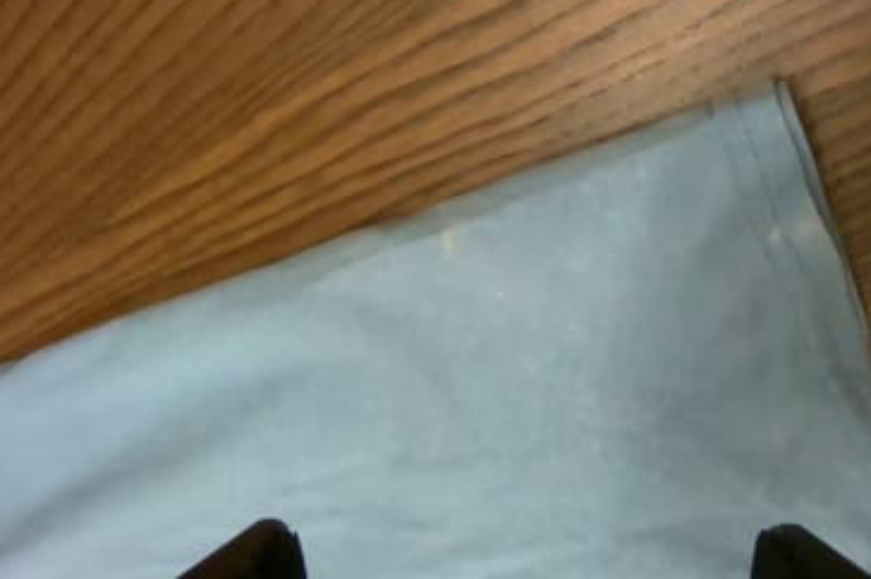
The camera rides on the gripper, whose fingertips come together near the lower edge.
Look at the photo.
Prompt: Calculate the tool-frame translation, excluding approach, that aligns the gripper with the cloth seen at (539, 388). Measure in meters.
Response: You'd move 0.004 m to the right and 0.061 m down.

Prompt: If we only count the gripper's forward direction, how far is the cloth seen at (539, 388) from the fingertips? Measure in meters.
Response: 0.135 m from the fingertips.

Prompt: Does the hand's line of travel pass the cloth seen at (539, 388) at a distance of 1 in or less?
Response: no

